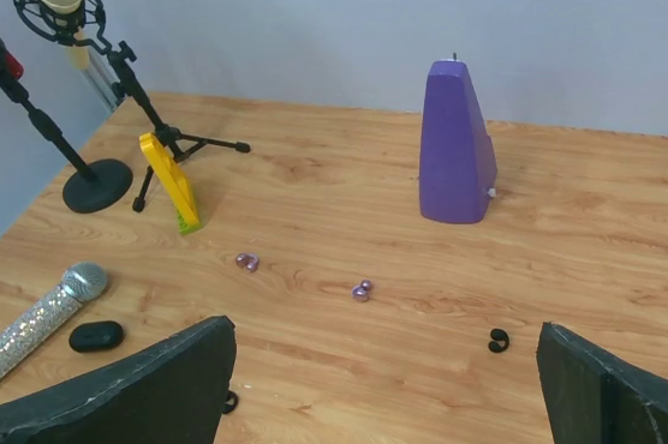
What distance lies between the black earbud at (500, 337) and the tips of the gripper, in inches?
around 17.4 inches
